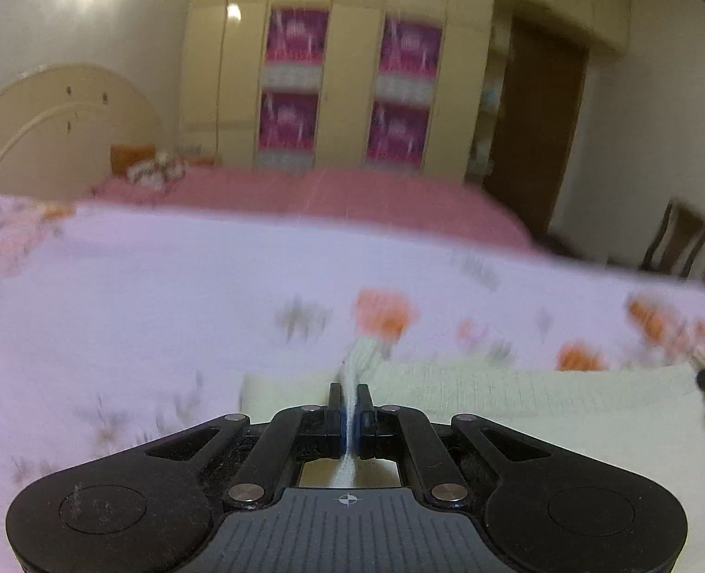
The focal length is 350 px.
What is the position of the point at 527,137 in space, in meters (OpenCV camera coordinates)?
(1.539, -1.343, 2.609)

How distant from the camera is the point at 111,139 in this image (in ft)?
4.237

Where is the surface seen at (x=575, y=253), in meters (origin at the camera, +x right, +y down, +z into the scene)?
(2.007, -0.328, 2.670)

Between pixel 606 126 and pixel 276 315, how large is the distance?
335.5 centimetres

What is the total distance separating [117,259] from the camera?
0.277m

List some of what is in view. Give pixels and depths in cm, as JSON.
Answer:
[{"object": "flowered lilac bedsheet", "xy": [139, 313], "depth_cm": 22.6}, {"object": "pale cream knitted garment", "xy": [533, 396], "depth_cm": 20.1}]

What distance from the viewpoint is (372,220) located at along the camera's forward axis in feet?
3.838

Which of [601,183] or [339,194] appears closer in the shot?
[339,194]

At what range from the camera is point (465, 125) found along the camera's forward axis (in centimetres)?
218.5

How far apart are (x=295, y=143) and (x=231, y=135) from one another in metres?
0.469

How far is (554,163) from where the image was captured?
271.7cm

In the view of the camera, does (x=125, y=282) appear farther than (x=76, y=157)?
No

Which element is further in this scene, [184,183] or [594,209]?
[594,209]

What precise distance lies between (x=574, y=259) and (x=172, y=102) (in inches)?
132.42

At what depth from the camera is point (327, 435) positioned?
91 mm

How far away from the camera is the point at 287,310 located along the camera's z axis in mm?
254

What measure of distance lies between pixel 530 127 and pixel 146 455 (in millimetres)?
3310

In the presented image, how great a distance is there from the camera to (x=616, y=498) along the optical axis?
45 mm
